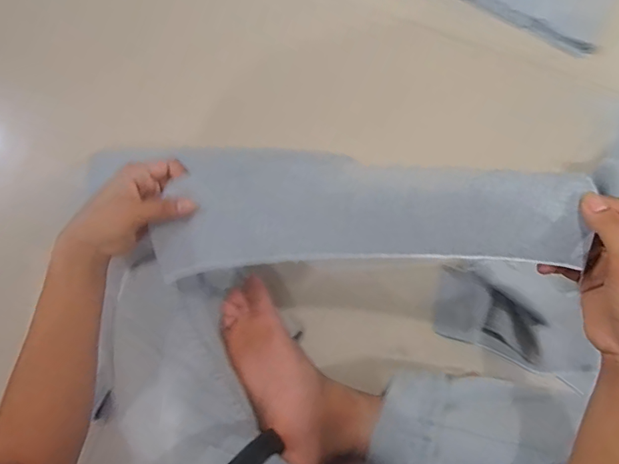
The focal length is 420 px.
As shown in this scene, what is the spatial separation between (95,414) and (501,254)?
588 mm

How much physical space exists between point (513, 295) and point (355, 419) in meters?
0.281

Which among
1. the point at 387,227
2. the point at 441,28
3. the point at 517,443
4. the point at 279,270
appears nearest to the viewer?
the point at 387,227

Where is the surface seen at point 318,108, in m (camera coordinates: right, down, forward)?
(0.016, -0.216, 0.736)

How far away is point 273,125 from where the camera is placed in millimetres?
717

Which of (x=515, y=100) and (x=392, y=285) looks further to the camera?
(x=515, y=100)

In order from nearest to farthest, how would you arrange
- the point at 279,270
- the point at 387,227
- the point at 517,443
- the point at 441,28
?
the point at 387,227 → the point at 517,443 → the point at 279,270 → the point at 441,28

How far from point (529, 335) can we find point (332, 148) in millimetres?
438

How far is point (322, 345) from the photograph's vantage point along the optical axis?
63.1 centimetres

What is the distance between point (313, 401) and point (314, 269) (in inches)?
7.87

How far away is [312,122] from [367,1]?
0.208 meters

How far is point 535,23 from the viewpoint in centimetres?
68.5

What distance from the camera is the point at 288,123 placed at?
727 millimetres

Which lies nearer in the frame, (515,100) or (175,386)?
(175,386)

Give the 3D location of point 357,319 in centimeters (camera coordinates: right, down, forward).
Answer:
(7.3, 13.2, 63.5)

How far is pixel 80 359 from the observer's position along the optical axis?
44.5cm

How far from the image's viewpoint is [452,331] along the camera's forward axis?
0.608 metres

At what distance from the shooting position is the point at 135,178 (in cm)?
42.1

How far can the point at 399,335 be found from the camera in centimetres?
62.6

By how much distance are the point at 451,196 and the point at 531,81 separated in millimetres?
457

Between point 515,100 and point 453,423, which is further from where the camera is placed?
point 515,100

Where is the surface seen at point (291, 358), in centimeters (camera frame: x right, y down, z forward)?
(-2.2, 15.4, 50.9)

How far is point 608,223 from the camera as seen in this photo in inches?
12.23
